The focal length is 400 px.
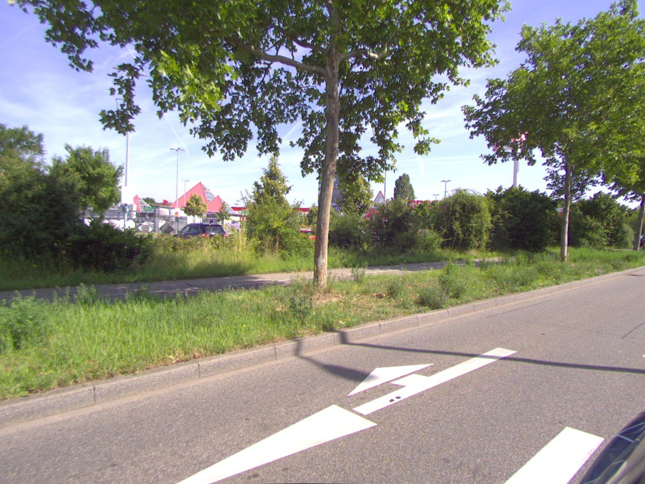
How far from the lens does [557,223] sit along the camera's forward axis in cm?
3812

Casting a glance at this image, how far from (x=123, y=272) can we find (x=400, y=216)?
14.1m

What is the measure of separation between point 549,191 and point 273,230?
82.2ft

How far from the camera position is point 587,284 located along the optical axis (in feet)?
41.8

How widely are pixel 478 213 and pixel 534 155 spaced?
5.25 metres

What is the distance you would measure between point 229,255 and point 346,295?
8.14m

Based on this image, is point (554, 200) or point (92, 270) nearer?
point (92, 270)

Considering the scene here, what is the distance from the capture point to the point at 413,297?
27.5 ft

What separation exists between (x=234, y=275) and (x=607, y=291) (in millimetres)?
10985

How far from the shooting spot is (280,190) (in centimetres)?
2457

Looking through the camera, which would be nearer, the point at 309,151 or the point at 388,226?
the point at 309,151

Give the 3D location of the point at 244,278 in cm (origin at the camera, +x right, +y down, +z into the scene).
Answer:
(-246, 111, 1248)

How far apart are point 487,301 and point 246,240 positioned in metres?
11.3

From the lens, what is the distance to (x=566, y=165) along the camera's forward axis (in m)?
17.8

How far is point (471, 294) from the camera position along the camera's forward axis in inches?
354

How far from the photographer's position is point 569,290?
11.3 meters

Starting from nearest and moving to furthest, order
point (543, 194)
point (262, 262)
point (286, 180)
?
point (262, 262) < point (286, 180) < point (543, 194)

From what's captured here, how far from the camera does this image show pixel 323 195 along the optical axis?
7887 mm

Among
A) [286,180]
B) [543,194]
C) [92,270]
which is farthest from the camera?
[543,194]

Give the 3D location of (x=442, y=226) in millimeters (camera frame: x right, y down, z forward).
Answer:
(7649, -940, 25896)

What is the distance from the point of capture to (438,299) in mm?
7615

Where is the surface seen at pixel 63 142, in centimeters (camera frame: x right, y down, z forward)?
(-1951, -723, 2940)

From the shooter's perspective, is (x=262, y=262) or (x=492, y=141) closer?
(x=262, y=262)
